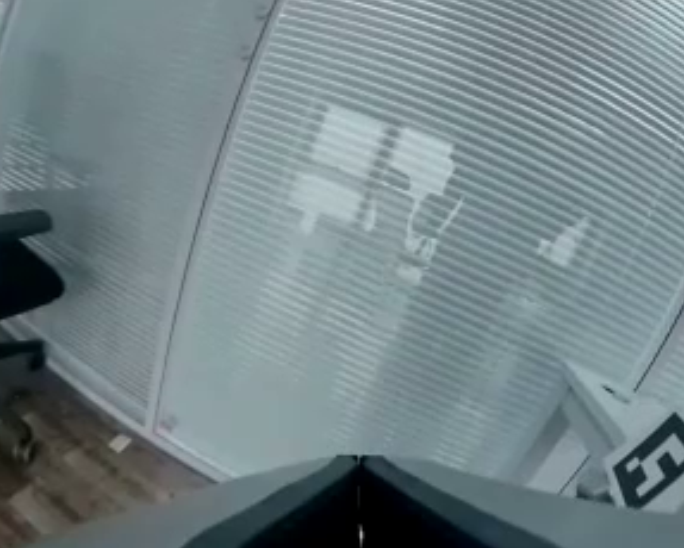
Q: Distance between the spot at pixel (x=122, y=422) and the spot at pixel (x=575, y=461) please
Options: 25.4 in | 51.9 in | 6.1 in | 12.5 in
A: 51.9 in
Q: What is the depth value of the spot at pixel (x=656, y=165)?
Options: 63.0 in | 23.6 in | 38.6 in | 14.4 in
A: 23.6 in
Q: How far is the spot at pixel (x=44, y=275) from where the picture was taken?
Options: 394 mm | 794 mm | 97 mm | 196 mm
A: 794 mm
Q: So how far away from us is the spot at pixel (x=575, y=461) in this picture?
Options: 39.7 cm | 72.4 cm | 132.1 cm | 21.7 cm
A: 72.4 cm
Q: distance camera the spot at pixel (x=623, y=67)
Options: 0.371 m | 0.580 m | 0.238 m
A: 0.580 m
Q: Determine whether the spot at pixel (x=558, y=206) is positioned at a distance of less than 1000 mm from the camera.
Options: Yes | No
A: Yes
